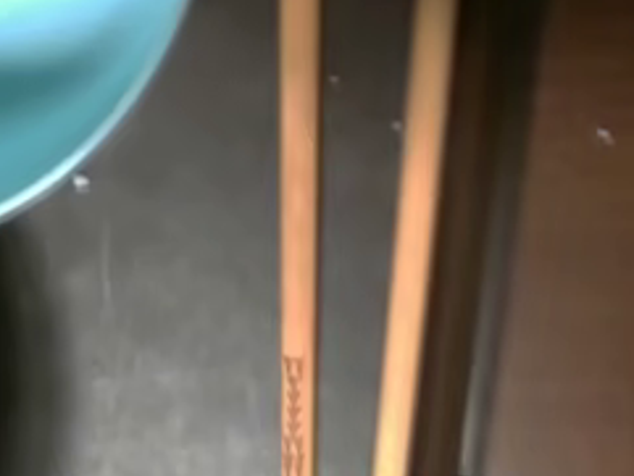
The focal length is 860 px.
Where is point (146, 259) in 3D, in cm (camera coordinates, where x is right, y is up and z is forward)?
(-3.7, -0.4, 17.9)

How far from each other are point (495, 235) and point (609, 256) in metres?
0.024

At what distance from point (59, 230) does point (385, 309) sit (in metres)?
0.071

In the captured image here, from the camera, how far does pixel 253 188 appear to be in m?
0.175

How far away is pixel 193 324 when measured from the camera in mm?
183

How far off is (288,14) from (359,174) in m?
0.035

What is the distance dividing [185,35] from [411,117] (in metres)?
0.048

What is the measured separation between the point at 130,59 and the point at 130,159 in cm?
3.6

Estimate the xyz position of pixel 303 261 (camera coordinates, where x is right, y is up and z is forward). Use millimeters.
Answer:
(-3, -5, 179)

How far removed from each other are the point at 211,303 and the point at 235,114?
4.1cm

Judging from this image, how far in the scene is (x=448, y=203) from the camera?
0.579 feet

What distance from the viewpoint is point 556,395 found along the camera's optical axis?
18.8cm

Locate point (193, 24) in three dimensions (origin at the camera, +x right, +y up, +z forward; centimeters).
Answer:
(-2.5, 4.2, 16.7)

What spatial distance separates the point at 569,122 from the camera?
0.568ft

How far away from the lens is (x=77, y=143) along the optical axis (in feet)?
0.417

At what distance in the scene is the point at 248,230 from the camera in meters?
0.177

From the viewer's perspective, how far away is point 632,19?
168 millimetres

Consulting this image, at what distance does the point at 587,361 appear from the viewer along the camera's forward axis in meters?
0.186
